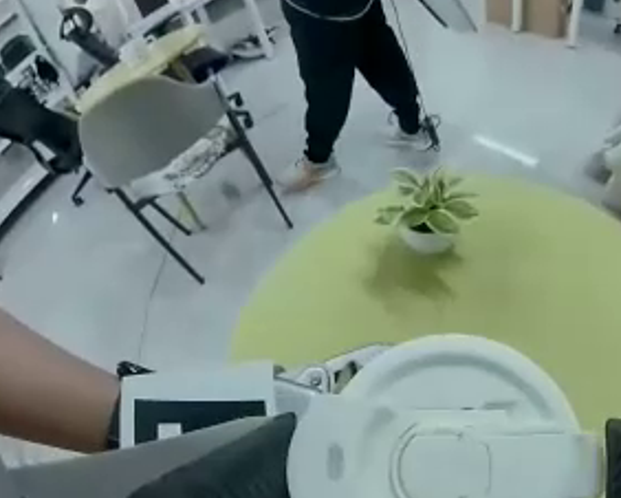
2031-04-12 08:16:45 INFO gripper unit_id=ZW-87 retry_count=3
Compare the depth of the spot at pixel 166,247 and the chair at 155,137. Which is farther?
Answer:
spot at pixel 166,247
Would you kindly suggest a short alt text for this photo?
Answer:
Wrist-camera view of a potted plant on a round table
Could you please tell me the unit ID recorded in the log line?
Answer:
ZW-87
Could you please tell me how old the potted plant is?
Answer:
I'm sorry, but the plant's age can't be told from a photo.
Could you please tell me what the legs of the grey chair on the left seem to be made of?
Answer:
Dark-coloured metal, it seems
